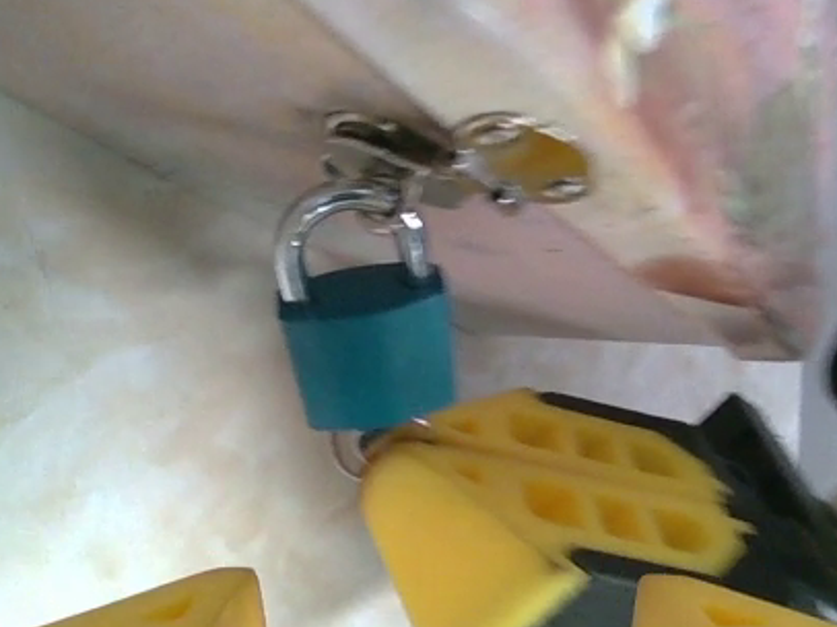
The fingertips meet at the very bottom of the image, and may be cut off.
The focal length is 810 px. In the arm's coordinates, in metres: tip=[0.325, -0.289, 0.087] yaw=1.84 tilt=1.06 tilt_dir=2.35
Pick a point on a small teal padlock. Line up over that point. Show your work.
Small teal padlock: at (365, 343)
Going straight down, the gripper lands at: (83, 521)
Offset right in the picture ≈ 0.012 m
Offset up in the picture ≈ 0.030 m
Picture right, in the arm's axes = (cos(yaw), sin(yaw)) = (cos(1.84), sin(1.84)) = (-0.266, 0.964)
Picture up, in the arm's axes = (-sin(yaw), cos(yaw)) = (-0.964, -0.266)
Move = offset right × picture right + offset up × picture up = 0.012 × (-0.266, 0.964) + 0.030 × (-0.964, -0.266) = (-0.032, 0.004) m
Target = tip + move = (0.325, -0.289) + (-0.032, 0.004) = (0.293, -0.285) m
Distance to move = √((-0.032)² + 0.004²) = 0.032 m
Lined up already (within 0.02 m)? 0.032 ≥ 0.02, so no
